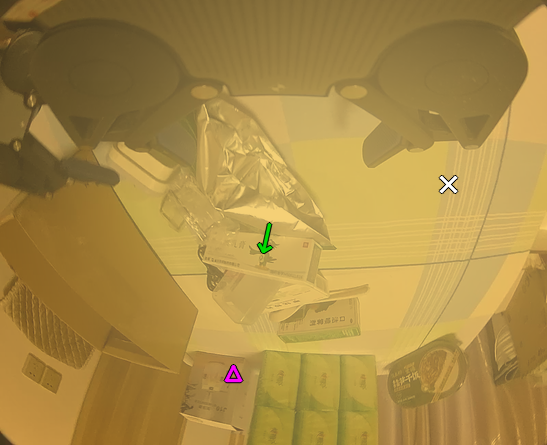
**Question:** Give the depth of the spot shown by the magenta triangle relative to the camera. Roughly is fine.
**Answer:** The spot shown by the magenta triangle sits about 56 centimeters away.

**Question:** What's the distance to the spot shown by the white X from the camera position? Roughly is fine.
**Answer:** The depth is 22 centimeters.

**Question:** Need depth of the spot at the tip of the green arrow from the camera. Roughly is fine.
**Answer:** Roughly 25 centimeters.

